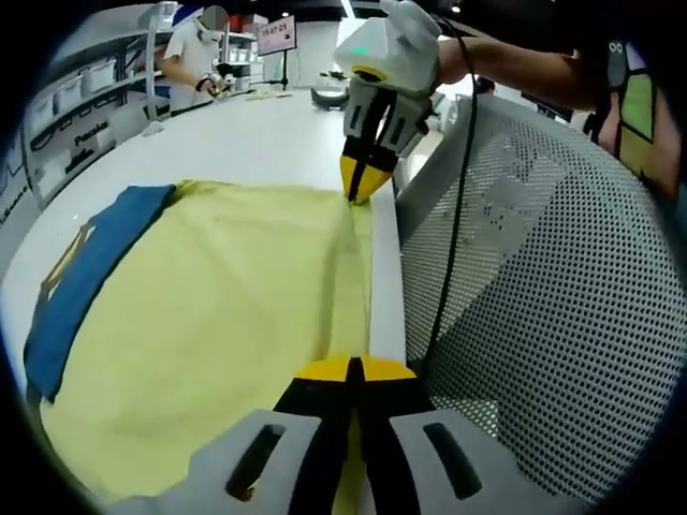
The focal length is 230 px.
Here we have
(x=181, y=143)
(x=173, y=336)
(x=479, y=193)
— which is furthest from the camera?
(x=181, y=143)

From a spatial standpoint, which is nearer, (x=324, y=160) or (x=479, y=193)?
(x=479, y=193)

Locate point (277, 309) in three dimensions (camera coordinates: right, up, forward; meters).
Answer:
(-0.045, -0.033, 0.138)

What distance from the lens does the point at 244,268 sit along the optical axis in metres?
0.157

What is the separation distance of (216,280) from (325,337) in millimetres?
90

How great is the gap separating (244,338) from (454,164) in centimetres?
23.0

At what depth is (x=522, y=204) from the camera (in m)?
0.117

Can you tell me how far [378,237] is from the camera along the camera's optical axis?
0.668ft

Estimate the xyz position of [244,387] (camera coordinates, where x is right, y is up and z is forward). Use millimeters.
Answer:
(-56, -70, 98)

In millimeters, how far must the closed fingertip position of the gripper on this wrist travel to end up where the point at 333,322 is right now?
19

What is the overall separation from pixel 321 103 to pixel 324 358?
807 mm

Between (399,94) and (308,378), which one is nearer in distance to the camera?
(308,378)

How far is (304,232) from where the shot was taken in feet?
0.635

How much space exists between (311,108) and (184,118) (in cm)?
65.0

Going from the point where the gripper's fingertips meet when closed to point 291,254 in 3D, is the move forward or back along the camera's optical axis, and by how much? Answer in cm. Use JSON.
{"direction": "forward", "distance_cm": 4.9}

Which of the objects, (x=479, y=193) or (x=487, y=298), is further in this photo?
(x=479, y=193)

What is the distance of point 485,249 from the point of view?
0.136 meters

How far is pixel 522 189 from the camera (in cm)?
11.9

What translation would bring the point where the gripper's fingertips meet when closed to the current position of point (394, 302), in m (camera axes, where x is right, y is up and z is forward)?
(0.035, 0.019, 0.032)

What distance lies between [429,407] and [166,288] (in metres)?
0.184

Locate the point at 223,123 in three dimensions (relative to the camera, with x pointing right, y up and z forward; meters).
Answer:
(-0.372, 0.397, 0.519)

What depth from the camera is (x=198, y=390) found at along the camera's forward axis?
90 millimetres

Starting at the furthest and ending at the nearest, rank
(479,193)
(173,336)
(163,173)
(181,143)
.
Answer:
1. (181,143)
2. (163,173)
3. (479,193)
4. (173,336)

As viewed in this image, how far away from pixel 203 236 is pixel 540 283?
0.254 meters

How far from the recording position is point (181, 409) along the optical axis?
7.8cm

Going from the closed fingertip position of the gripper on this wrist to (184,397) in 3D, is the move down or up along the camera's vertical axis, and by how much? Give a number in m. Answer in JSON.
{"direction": "down", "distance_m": 0.028}

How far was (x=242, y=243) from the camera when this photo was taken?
17.6 cm
